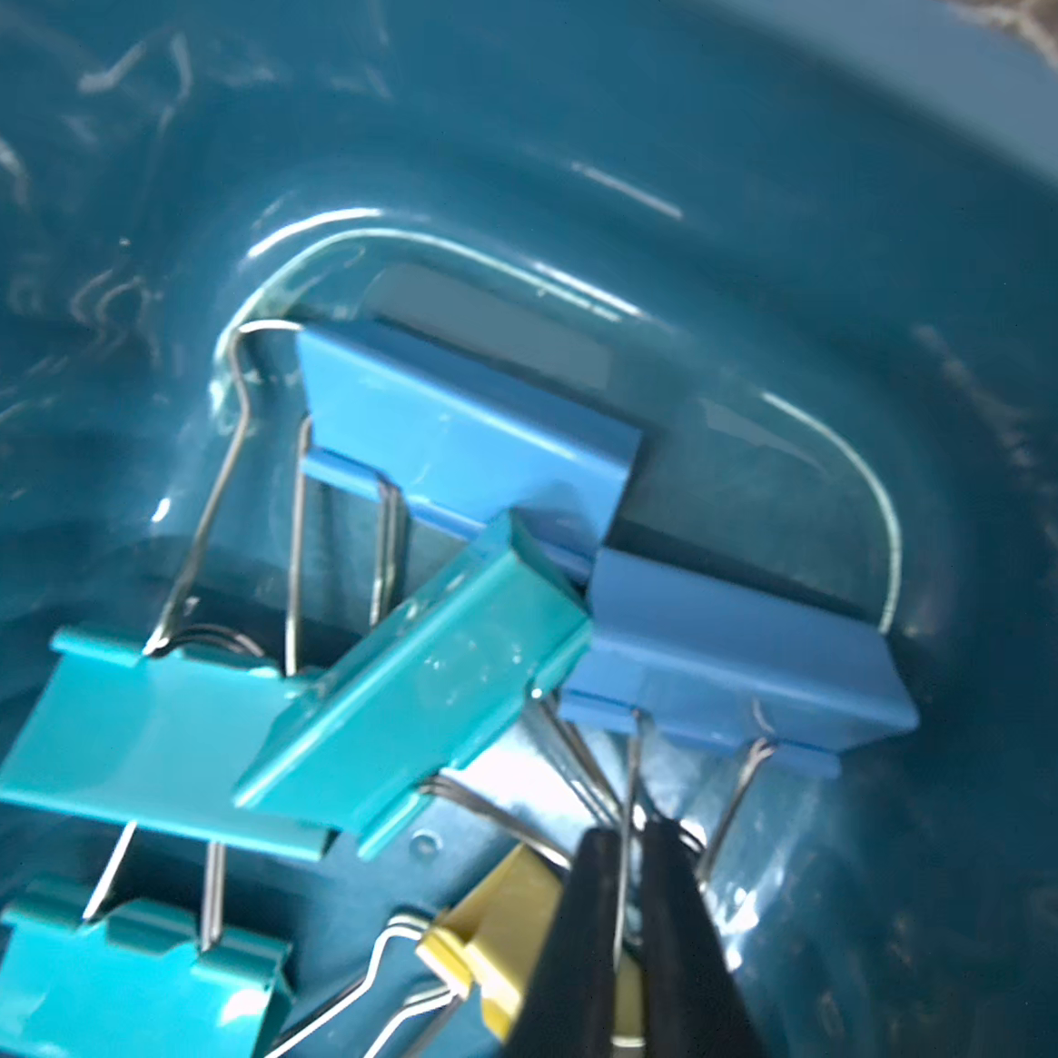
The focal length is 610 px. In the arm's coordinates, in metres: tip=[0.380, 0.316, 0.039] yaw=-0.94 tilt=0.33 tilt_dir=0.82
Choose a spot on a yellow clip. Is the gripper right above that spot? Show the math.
Yellow clip: at (479, 946)
Where the gripper would land: (630, 791)
Gap right in the image ≈ -0.024 m
Gap up in the image ≈ -0.016 m
Image right, in the arm's axes = (cos(yaw), sin(yaw)) = (cos(-0.94), sin(-0.94)) = (0.590, -0.808)
Image up, in the arm's axes = (-sin(yaw), cos(yaw)) = (0.808, 0.590)
Move = gap right * image right + gap up * image up = -0.024 * (0.590, -0.808) + (-0.016) * (0.808, 0.590) = (-0.027, 0.010) m
Goal = tip + move = (0.380, 0.316) + (-0.027, 0.010) = (0.353, 0.326) m
Distance to move = sqrt((-0.027)^2 + 0.010^2) = 0.029 m
Lined up (within 0.02 m)? 0.029 >= 0.02, so no
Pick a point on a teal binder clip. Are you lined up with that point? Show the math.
Teal binder clip: at (140, 737)
Where the gripper would land: (630, 791)
Gap right in the image ≈ -0.081 m
Gap up in the image ≈ 0.015 m
Image right, in the arm's axes = (cos(yaw), sin(yaw)) = (cos(-0.94), sin(-0.94)) = (0.590, -0.808)
Image up, in the arm's axes = (-sin(yaw), cos(yaw)) = (0.808, 0.590)
Move = gap right * image right + gap up * image up = -0.081 * (0.590, -0.808) + 0.015 * (0.808, 0.590) = (-0.036, 0.074) m
Goal = tip + move = (0.380, 0.316) + (-0.036, 0.074) = (0.344, 0.390) m
Distance to move = sqrt((-0.036)^2 + 0.074^2) = 0.082 m
Lined up (within 0.02 m)? 0.082 >= 0.02, so no
